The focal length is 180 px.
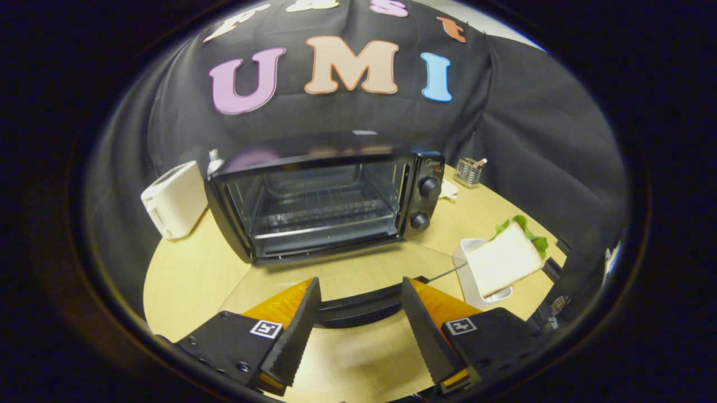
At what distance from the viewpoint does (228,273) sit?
9.51 inches

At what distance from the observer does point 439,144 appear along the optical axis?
75.4 cm

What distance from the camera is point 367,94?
0.536 meters

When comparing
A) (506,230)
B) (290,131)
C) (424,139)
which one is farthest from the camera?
(424,139)

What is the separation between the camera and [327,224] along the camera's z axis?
311 millimetres

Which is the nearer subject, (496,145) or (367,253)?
(367,253)

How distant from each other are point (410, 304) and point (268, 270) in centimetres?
25.0

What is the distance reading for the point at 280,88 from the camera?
17.20 inches

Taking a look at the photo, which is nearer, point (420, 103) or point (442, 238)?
point (442, 238)

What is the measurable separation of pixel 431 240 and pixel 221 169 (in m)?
0.376

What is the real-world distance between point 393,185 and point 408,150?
0.075 meters

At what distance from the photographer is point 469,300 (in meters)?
0.202

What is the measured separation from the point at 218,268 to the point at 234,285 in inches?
2.43

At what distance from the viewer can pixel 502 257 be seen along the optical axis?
0.209m

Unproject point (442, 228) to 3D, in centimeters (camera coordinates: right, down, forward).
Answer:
(17.5, 4.8, 37.8)

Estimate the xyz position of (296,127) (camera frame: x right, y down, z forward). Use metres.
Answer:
(-0.233, -0.327, 0.550)

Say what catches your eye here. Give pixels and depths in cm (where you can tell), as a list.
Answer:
- sandwich (504,260): 20.3 cm
- toaster oven (330,201): 36.9 cm
- lowered glass door (362,307)
- white toaster (174,198)
- white dish (470,280): 21.7 cm
- wire basket (468,171)

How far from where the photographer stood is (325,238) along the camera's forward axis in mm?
292
